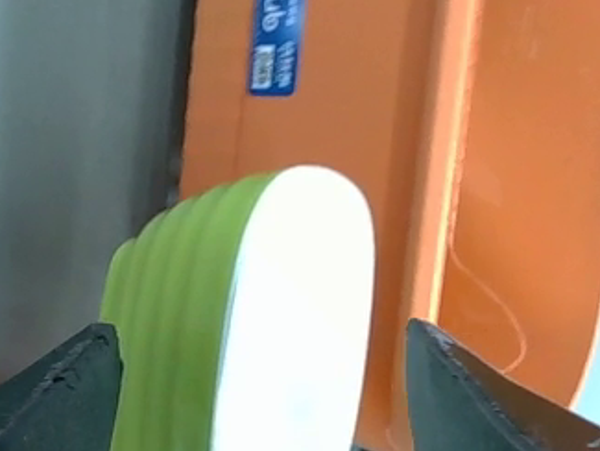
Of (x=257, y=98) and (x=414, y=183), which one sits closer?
(x=414, y=183)

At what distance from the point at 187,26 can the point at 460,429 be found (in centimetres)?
31.3

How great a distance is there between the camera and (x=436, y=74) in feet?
0.843

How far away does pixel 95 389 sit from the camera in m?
0.124

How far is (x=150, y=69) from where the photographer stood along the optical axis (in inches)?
14.12

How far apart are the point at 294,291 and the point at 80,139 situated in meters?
0.197

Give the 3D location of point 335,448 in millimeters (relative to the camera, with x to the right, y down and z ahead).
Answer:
(10, 65, 211)

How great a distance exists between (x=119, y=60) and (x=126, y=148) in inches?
1.68

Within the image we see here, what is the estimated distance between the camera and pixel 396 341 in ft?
0.886

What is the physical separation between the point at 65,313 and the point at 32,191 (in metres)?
0.061

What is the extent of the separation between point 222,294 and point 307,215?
0.114ft

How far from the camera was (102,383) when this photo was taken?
0.423ft

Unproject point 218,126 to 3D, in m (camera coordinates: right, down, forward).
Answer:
(-0.038, -0.046, 0.335)

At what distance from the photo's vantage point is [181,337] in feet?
0.494

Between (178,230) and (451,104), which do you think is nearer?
(178,230)

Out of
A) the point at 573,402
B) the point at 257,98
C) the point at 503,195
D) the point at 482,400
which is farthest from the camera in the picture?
the point at 503,195

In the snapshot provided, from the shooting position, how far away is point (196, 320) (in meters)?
0.149

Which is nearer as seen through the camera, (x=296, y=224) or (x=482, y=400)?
(x=482, y=400)

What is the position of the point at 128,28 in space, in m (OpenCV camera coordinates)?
(-0.083, -0.094, 0.344)

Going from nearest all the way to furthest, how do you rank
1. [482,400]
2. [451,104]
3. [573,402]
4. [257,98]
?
[482,400] → [451,104] → [257,98] → [573,402]

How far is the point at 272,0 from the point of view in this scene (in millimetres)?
314

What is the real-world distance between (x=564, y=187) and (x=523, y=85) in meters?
0.076

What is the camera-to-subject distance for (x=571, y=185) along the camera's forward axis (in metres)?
0.497
